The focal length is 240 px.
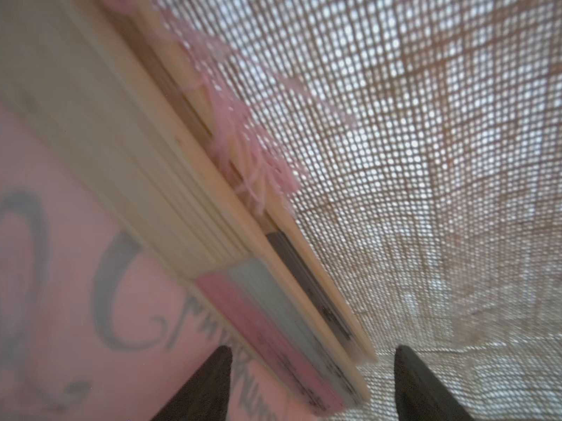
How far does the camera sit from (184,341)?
4.06 inches

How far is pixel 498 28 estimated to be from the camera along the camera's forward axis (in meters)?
0.077

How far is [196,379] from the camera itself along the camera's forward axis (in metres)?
0.071

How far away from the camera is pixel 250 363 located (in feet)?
0.386

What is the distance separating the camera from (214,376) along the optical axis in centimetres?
7.4

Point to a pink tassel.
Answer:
(249,153)

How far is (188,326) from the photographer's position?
0.105m

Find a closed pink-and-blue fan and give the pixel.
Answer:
[275, 309]

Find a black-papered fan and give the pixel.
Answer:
(311, 282)

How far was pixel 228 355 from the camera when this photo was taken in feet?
0.286

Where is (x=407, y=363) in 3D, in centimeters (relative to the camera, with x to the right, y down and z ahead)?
(4.2, 4.7, 7.6)

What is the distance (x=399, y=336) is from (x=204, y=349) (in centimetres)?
14.9

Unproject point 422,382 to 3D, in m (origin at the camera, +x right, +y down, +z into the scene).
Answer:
(0.042, 0.047, 0.067)

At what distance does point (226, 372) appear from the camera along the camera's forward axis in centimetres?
8.3
